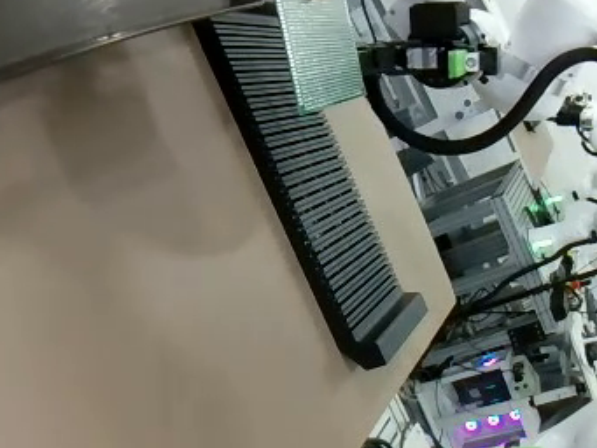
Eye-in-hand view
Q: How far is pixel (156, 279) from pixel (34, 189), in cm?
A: It comes to 12.8 cm.
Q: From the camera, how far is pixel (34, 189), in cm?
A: Roughly 44.1 cm from the viewpoint.
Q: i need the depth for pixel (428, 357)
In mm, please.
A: I'd estimate 2957 mm.
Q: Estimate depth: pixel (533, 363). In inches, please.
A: Around 106.8 in.
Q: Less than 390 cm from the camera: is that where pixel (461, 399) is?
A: Yes
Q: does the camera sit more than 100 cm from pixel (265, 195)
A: No
